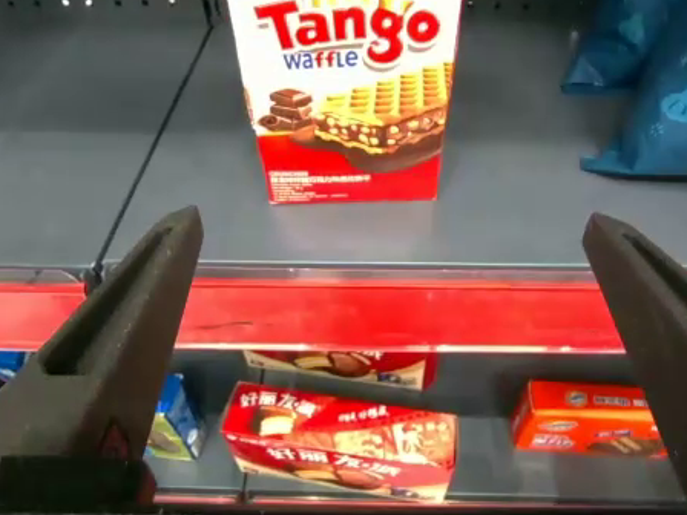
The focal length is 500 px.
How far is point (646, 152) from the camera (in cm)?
26.7
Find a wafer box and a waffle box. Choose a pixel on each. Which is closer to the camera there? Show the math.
Wafer box: at (572, 417), depth ≈ 51.0 cm
Waffle box: at (344, 26), depth ≈ 20.6 cm
Depths: 20.6 < 51.0
Closer: waffle box
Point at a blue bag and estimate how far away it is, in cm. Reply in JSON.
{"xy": [614, 66], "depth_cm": 33.6}
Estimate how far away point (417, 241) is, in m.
0.26
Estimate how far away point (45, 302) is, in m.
0.26
